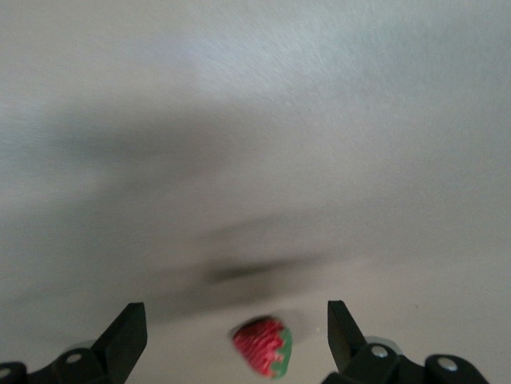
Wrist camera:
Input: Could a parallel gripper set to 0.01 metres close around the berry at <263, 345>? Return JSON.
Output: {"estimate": false}
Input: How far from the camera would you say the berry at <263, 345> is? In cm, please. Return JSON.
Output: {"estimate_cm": 18}
